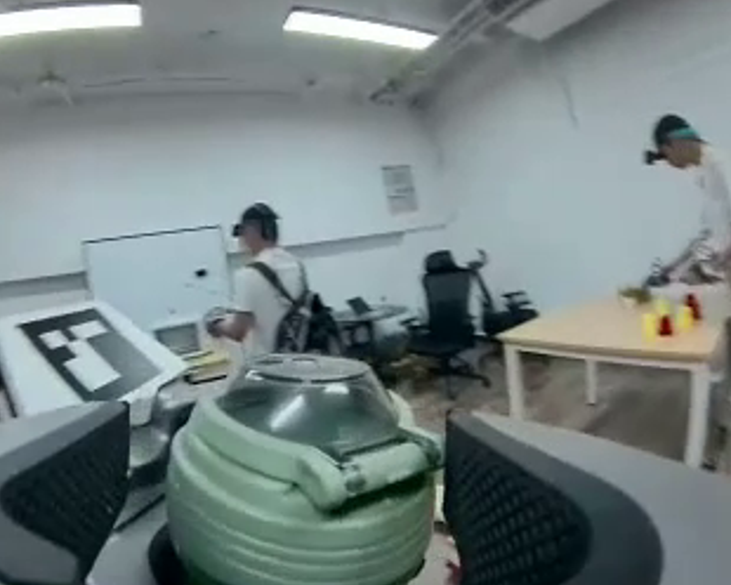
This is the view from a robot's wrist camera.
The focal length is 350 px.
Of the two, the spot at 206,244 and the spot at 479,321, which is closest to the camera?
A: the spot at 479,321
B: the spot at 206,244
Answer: B
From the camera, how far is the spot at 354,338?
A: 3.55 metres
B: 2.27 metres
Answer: A
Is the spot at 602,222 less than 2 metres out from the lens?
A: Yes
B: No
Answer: B
